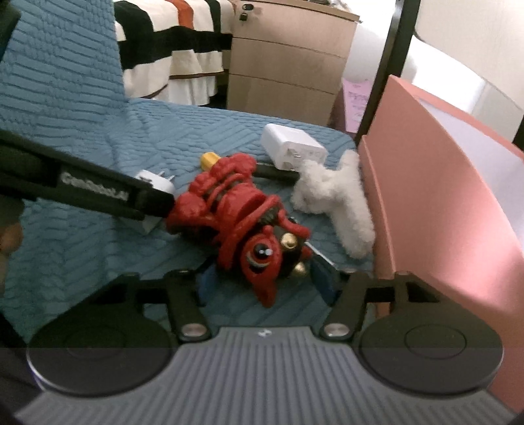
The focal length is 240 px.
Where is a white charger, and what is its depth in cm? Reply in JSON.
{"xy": [286, 145], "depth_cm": 21.4}
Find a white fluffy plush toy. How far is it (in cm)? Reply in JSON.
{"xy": [333, 192], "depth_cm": 19.2}
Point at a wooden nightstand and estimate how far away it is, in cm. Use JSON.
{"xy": [290, 50], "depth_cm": 70.7}
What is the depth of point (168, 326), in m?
0.13
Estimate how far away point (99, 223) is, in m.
0.18
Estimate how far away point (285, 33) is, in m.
0.66
